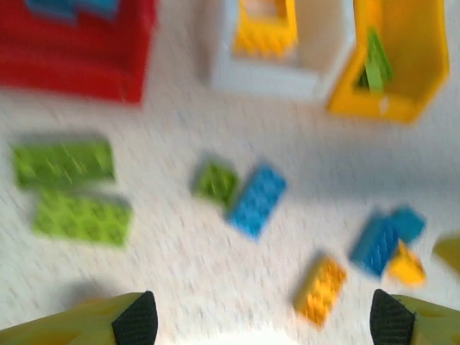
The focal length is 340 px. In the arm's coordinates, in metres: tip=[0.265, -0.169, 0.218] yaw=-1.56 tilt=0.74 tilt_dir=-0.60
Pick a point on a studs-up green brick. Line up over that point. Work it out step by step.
Studs-up green brick: at (91, 220)
Where the gripper would land: (149, 253)
Gap right in the picture ≈ -0.045 m
Gap up in the picture ≈ 0.026 m
Picture right, in the arm's axes = (cos(yaw), sin(yaw)) = (cos(-1.56), sin(-1.56)) = (0.011, -1.000)
Picture up, in the arm's axes = (-sin(yaw), cos(yaw)) = (1.000, 0.011)
Move = gap right · picture right + gap up · picture up = -0.045 · (0.011, -1.000) + 0.026 · (1.000, 0.011) = (0.026, 0.045) m
Target = tip + move = (0.265, -0.169) + (0.026, 0.045) = (0.291, -0.124) m
Length of the move = √(0.026² + 0.045²) = 0.052 m
Lined up before the move (within 0.02 m)? 0.052 ≥ 0.02, so no
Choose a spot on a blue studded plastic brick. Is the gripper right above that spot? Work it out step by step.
Blue studded plastic brick: at (256, 203)
Where the gripper would land: (149, 253)
Gap right in the picture ≈ 0.088 m
Gap up in the picture ≈ 0.044 m
Picture right, in the arm's axes = (cos(yaw), sin(yaw)) = (cos(-1.56), sin(-1.56)) = (0.011, -1.000)
Picture up, in the arm's axes = (-sin(yaw), cos(yaw)) = (1.000, 0.011)
Move = gap right · picture right + gap up · picture up = 0.088 · (0.011, -1.000) + 0.044 · (1.000, 0.011) = (0.045, -0.088) m
Target = tip + move = (0.265, -0.169) + (0.045, -0.088) = (0.310, -0.257) m
Length of the move = √(0.045² + (-0.088)²) = 0.099 m
Lined up (within 0.02 m)? 0.099 ≥ 0.02, so no
